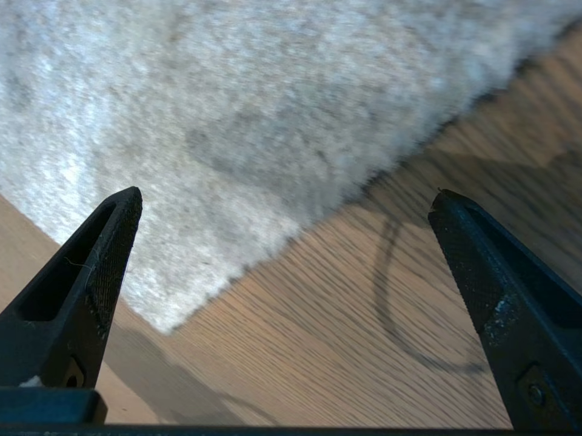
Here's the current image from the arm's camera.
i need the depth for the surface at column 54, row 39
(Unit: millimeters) 143 mm.
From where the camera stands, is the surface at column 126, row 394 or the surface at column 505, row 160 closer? The surface at column 505, row 160.
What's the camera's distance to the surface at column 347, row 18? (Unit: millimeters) 100 mm.
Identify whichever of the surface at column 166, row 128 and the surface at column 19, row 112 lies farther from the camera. The surface at column 19, row 112.
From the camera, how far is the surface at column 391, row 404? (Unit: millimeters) 214 mm.
